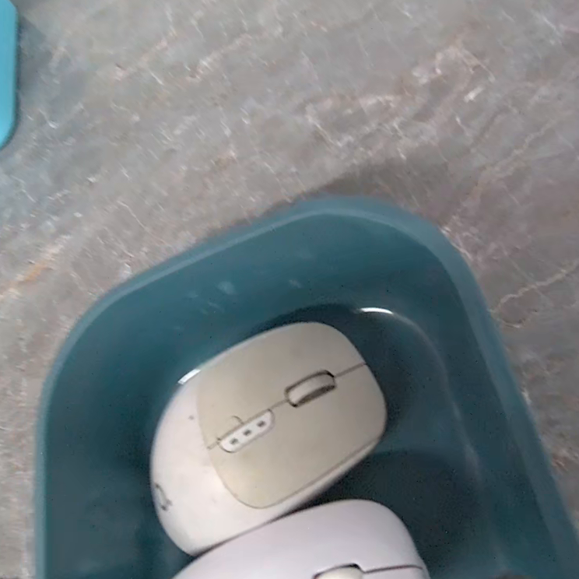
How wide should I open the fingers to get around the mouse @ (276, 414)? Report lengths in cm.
Somewhere near 6.1 cm.
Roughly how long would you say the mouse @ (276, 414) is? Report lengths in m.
Approximately 0.097 m.
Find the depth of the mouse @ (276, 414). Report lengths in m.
0.191 m from the camera.
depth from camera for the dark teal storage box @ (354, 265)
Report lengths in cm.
Looks like 19.9 cm.
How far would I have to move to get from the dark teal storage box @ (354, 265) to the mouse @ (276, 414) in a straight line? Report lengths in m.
About 0.060 m, straight-line.
